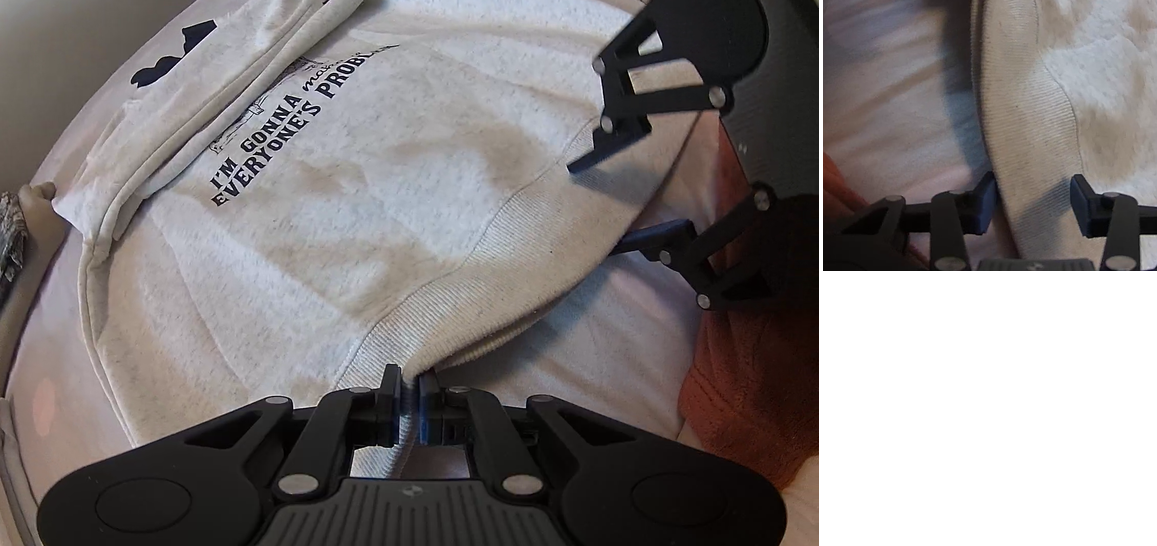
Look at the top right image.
[INFO] distance from camera to the pinkish bed sheet near (878, 52) (cm): 16
[INFO] straight-line distance point (1052, 186) to the pinkish bed sheet near (878, 52) (cm): 12
[INFO] closer: point (936, 50) or point (1136, 90): point (936, 50)
[INFO] true distance point (1014, 134) to point (936, 50) (cm): 7
[INFO] viewer distance to point (993, 177) (cm): 14
[INFO] camera-nearest of point (1052, 186) and point (1108, 30): point (1052, 186)
[INFO] less depth (point (1127, 124) vs point (1014, 134)): point (1014, 134)
